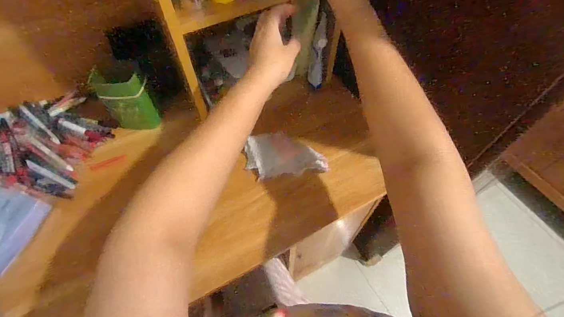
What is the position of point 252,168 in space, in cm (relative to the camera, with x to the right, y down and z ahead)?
(-5.9, 1.9, 57.9)

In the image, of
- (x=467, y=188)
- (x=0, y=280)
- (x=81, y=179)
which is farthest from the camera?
(x=81, y=179)

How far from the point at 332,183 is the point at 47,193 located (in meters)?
0.547

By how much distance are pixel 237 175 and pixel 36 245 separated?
0.375 meters

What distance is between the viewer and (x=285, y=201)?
55.2cm

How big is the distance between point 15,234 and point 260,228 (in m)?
0.428

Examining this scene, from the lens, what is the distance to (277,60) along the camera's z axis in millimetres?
399

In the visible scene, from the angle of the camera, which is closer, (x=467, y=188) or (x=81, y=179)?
(x=467, y=188)

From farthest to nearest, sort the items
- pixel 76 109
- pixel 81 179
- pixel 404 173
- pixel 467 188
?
1. pixel 76 109
2. pixel 81 179
3. pixel 404 173
4. pixel 467 188

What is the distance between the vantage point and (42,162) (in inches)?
23.16

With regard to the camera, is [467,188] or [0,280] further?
[0,280]

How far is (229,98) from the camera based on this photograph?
1.207 feet

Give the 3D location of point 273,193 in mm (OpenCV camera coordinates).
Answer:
(-16, 68, 559)

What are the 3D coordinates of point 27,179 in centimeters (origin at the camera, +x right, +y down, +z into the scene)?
(-49.6, 4.1, 56.8)

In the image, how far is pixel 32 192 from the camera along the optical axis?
21.89 inches

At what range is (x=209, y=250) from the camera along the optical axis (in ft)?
1.591

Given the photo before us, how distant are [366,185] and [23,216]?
24.65 inches

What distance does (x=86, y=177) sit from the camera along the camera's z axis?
1.909 ft

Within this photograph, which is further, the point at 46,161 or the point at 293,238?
the point at 46,161

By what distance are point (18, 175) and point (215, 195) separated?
0.475 m

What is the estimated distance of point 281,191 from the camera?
56.2 cm

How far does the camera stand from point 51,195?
0.558m

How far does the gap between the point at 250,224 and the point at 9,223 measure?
0.420 metres
